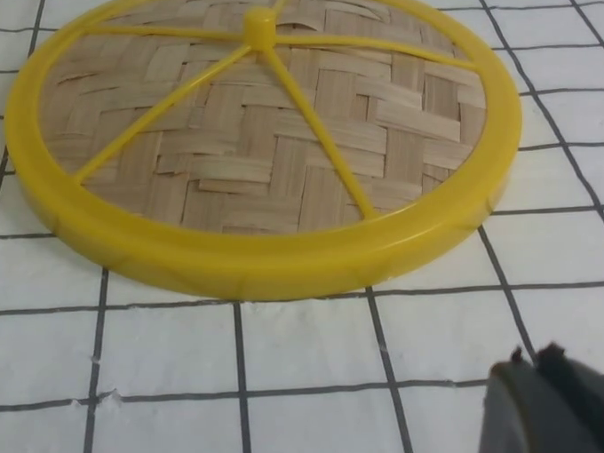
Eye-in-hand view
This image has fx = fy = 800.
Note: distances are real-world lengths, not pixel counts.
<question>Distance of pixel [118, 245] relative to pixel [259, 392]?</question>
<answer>0.076 meters</answer>
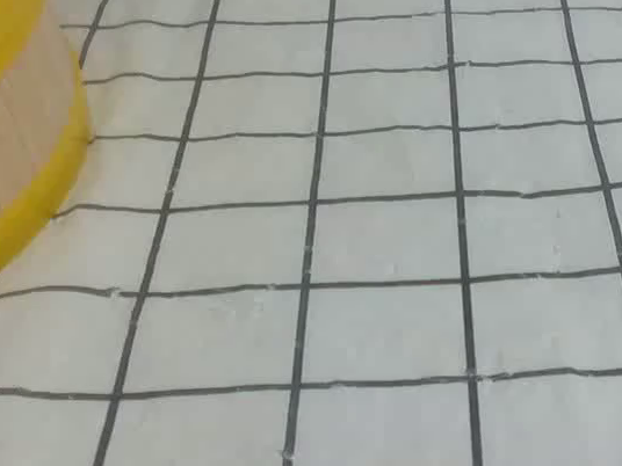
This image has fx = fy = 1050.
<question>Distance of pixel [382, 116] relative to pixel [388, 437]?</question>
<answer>0.147 meters</answer>
